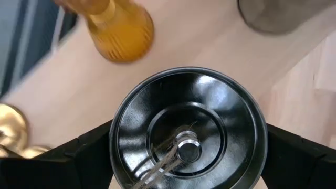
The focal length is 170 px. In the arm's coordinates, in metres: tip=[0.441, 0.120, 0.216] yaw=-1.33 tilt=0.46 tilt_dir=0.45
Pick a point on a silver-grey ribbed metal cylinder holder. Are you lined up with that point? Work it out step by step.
Silver-grey ribbed metal cylinder holder: pixel (186, 131)
Going straight down, the gripper lands at: (185, 125)
Error right in the picture ≈ 0.002 m
Error up in the picture ≈ 0.000 m
Picture right, in the arm's axes = (cos(yaw), sin(yaw)) = (cos(-1.33), sin(-1.33)) = (0.238, -0.971)
Picture up, in the arm's axes = (-sin(yaw), cos(yaw)) = (0.971, 0.238)
Move = error right × picture right + error up × picture up = 0.002 × (0.238, -0.971) + 0.000 × (0.971, 0.238) = (0.000, -0.002) m
New position = tip + move = (0.441, 0.120) + (0.000, -0.002) = (0.441, 0.118) m
Distance to move = √(0.000² + (-0.002)²) = 0.002 m
Lined up (within 0.02 m)? 0.002 < 0.02, so yes
